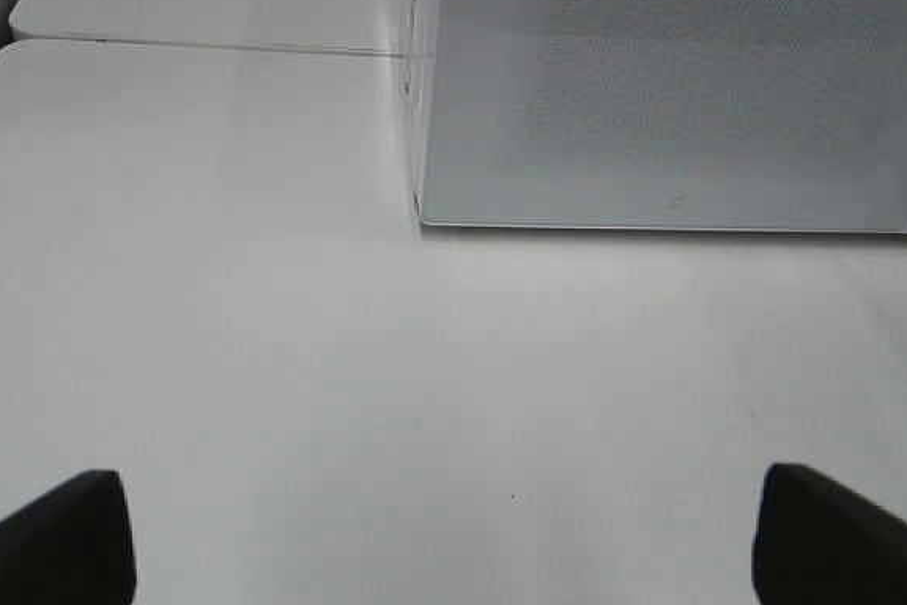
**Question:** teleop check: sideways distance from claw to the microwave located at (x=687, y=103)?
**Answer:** right: 15.1 cm

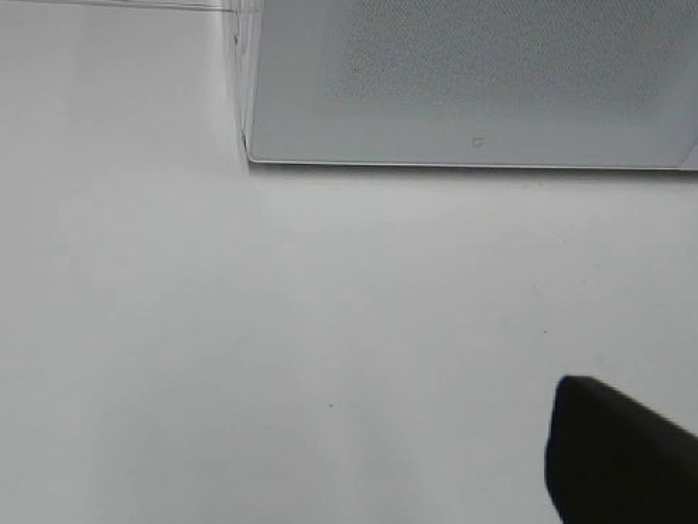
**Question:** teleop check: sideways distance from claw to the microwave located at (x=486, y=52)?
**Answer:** right: 15.1 cm

